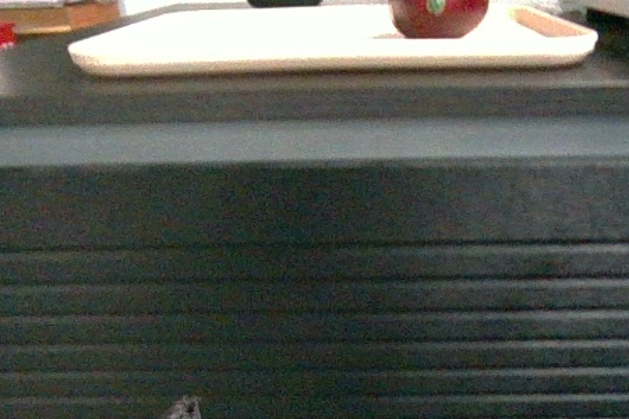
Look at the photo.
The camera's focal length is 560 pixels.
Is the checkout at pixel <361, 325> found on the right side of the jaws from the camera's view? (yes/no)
no
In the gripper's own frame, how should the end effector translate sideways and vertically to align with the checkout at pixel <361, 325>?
15 mm to the left / 123 mm down
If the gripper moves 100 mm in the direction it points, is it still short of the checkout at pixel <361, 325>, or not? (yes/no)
yes
